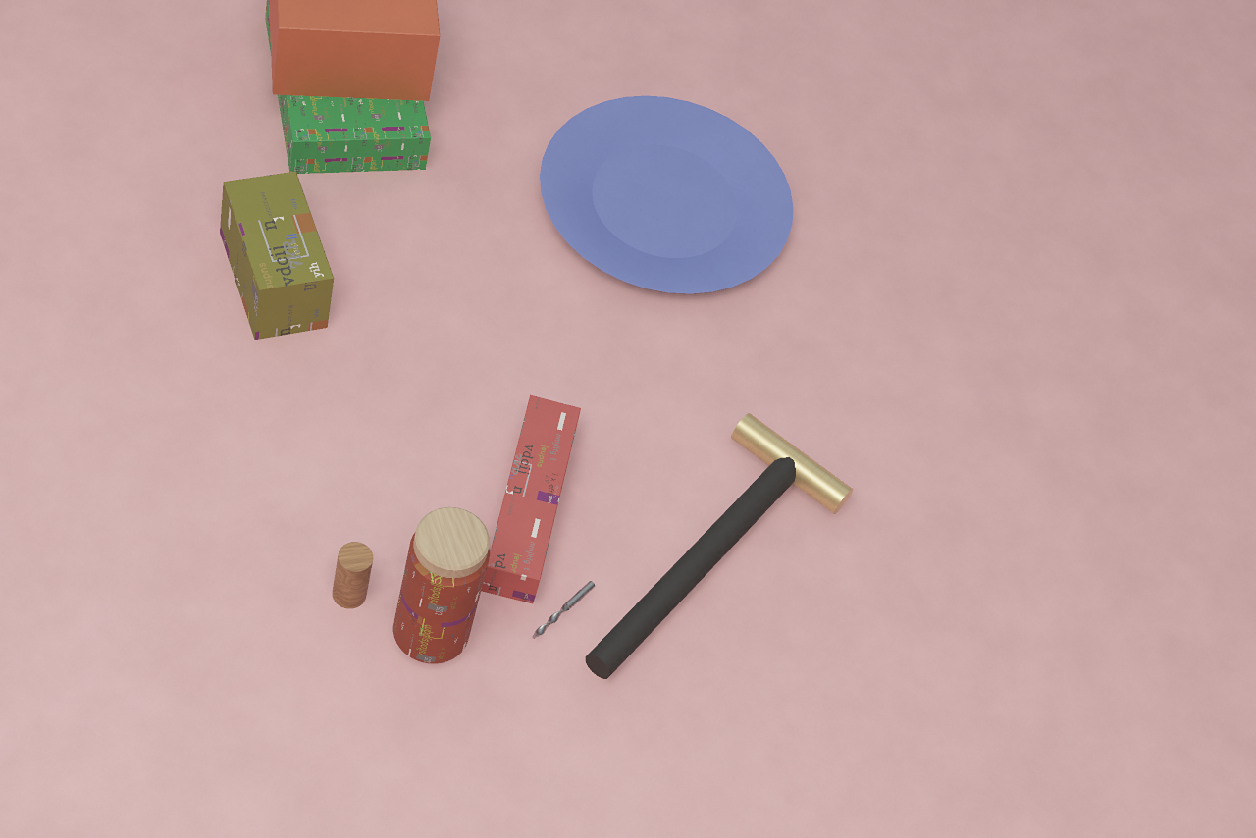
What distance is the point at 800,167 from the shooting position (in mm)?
2221

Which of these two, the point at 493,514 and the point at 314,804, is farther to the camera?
the point at 493,514

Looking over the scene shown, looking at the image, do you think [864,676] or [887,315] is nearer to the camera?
[864,676]

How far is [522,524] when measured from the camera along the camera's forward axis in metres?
1.89

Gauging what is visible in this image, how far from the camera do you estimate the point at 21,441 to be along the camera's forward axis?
189.1 centimetres

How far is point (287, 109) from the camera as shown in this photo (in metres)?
2.09

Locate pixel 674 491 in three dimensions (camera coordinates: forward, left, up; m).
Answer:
(1.980, -0.039, -0.060)

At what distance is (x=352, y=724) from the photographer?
1.80 m

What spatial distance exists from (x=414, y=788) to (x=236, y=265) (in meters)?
0.50

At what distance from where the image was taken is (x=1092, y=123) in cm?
232.8

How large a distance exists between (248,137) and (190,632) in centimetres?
51.2

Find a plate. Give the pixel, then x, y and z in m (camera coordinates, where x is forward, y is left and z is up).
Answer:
(666,194), at (2.165, -0.036, 0.206)

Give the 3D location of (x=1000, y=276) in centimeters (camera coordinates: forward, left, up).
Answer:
(218.8, -34.5, 13.2)

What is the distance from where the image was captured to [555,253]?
2105mm

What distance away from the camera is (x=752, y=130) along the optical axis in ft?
7.34

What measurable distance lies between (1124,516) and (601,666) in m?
0.51

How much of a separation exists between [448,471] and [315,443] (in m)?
0.11
